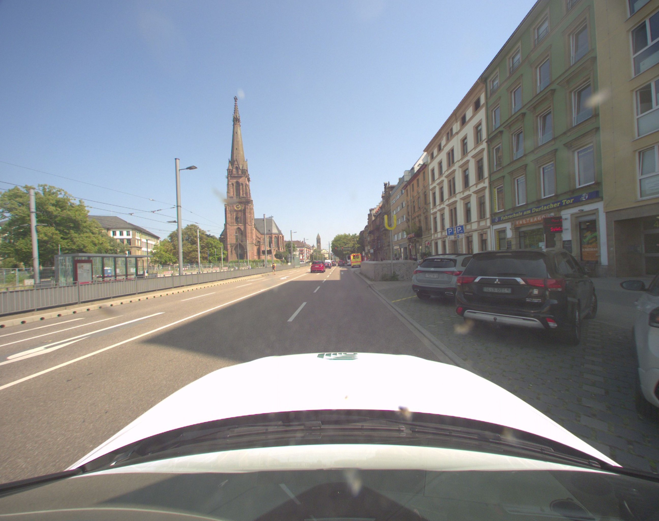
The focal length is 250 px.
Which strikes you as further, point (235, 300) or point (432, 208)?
point (432, 208)

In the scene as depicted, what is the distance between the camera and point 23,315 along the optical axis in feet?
27.4

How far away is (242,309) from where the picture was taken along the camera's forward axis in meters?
8.06

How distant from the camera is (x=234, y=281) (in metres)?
23.9

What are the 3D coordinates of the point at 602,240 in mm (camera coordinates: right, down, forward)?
(13817, -932, 12715)

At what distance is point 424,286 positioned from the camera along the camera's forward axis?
826cm

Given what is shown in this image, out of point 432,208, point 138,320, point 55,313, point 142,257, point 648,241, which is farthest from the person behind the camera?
point 432,208

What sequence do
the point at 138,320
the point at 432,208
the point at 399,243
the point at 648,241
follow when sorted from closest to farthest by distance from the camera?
1. the point at 138,320
2. the point at 648,241
3. the point at 432,208
4. the point at 399,243

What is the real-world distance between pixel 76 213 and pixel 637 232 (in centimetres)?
8755

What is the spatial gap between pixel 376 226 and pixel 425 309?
7434cm

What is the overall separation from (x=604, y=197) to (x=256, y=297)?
1767 cm

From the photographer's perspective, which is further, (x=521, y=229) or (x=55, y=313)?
(x=521, y=229)

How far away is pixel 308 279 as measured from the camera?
2182 centimetres

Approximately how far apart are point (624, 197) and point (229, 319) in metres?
17.7

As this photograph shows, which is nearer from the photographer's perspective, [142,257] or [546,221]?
[546,221]

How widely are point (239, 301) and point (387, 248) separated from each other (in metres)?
61.9

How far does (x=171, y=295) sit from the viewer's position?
14616 mm

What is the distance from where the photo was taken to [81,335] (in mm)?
5716

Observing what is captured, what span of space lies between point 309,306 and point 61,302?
9.98m

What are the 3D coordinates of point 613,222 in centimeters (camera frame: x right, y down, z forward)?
(1368, -177, 1209)

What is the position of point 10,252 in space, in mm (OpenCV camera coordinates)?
(-65303, -1284, 49719)

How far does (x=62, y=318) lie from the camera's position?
334 inches

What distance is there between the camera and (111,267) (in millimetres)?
23562
